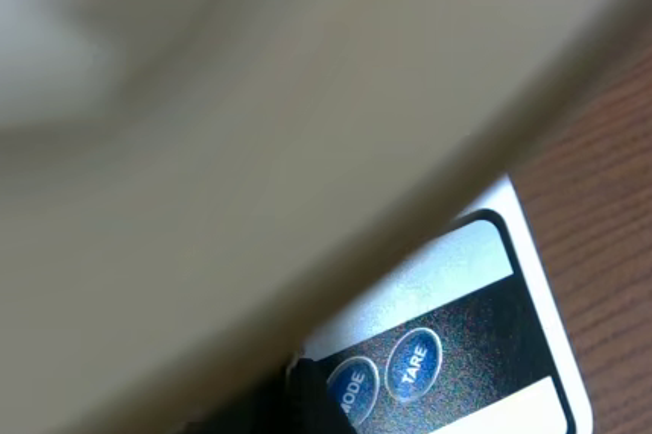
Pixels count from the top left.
[request] To grasp the blue TARE button near (x=415, y=357), what opening width is needed?
[reply] Around 1.0 centimeters, I'd say.
